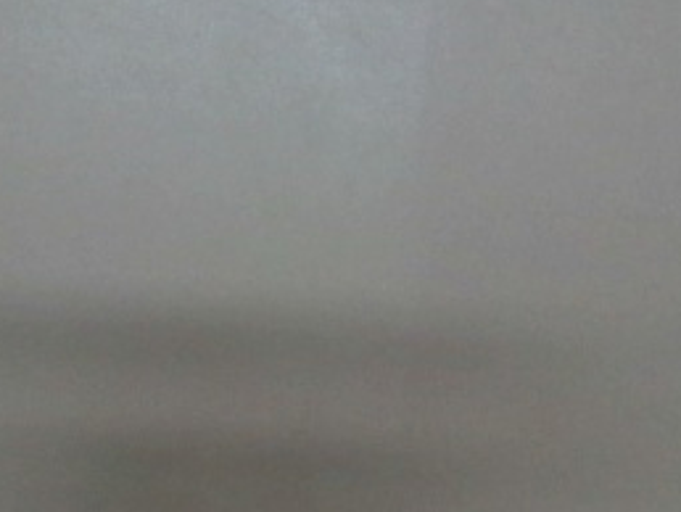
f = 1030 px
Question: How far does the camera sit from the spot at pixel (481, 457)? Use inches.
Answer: 22.2 in

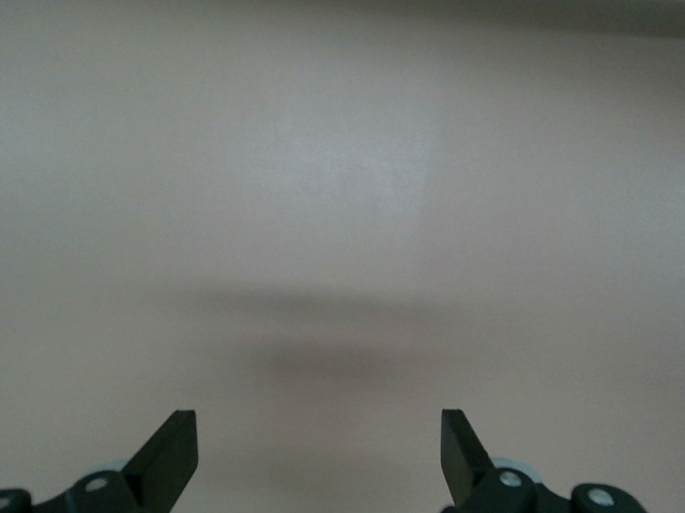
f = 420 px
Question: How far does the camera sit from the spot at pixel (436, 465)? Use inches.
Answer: 22.2 in

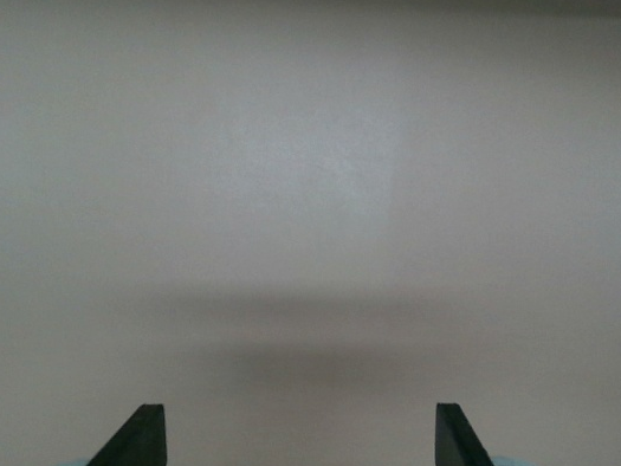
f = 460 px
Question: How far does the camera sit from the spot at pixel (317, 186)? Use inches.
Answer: 21.4 in

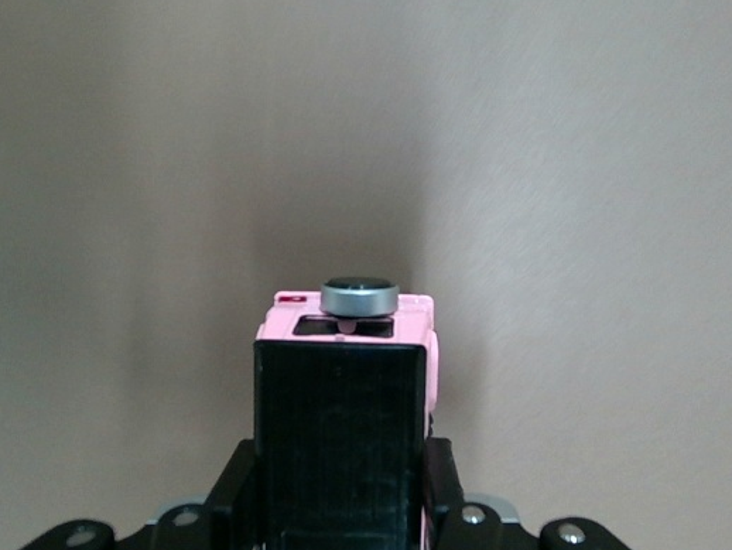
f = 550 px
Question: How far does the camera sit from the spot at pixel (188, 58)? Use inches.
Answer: 7.4 in

